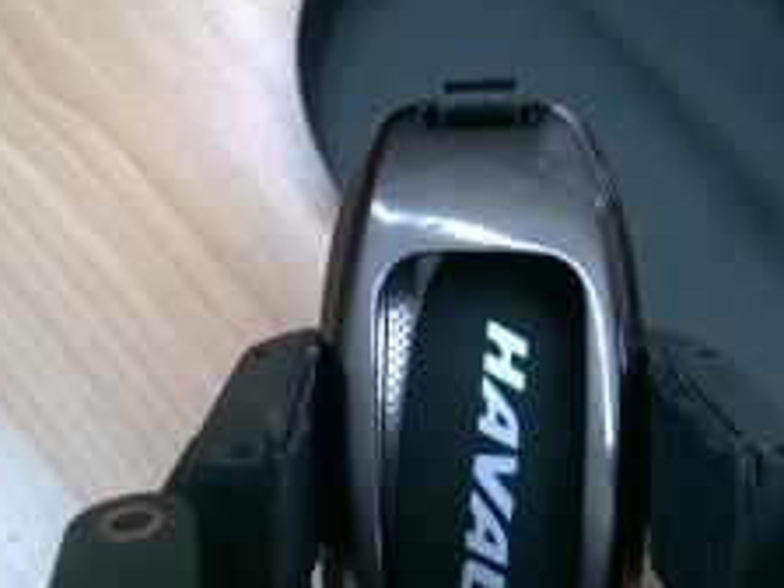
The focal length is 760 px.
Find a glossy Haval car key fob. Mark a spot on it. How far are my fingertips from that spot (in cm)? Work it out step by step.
Where the fingertips would meet: at (472, 390), depth ≈ 11.2 cm
Glossy Haval car key fob: at (481, 512), depth ≈ 8.4 cm
Forward = object depth - fingertip depth = 8.4 - 11.2 = -2.8 cm
Right of the fingertips ≈ -0.1 cm
Down from the fingertips ≈ 1.2 cm
Total distance = √(forward² + right² + down²) = √((-2.8)² + (-0.1)² + 1.2²) = 3.0 cm
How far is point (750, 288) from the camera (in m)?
0.213
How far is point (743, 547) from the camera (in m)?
0.069
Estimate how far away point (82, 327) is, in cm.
22.4
